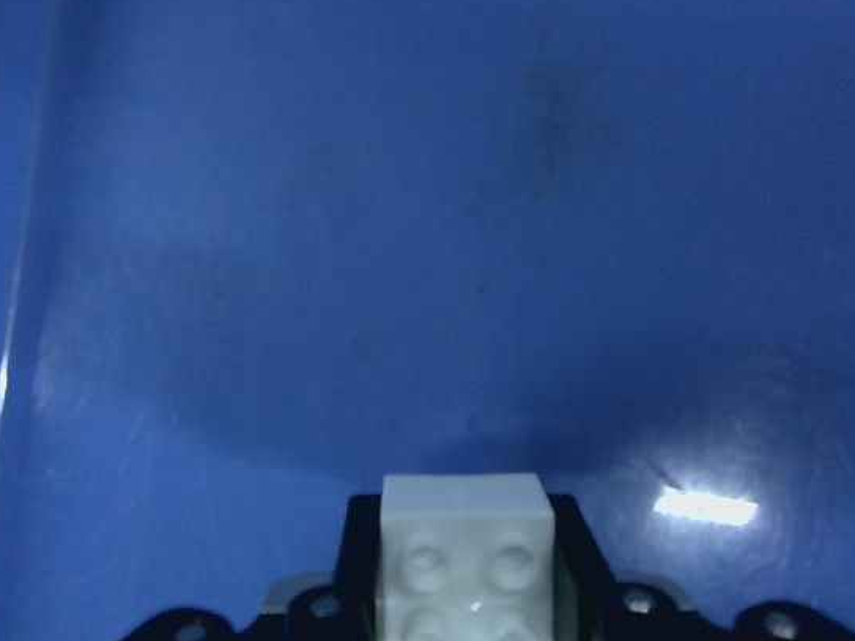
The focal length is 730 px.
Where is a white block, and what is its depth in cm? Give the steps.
Pixel: (468, 539)
Edge pixels: (381, 559), (551, 559)
Apparent size = 551 - 381 = 170 px
True size ≈ 3.2 cm
Distance from the camera = focal length × true size / apparent size = 730 × 3.2 / 170 = 13.7 cm
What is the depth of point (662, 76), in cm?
15.1
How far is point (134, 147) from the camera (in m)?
0.162
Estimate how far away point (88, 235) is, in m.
0.166
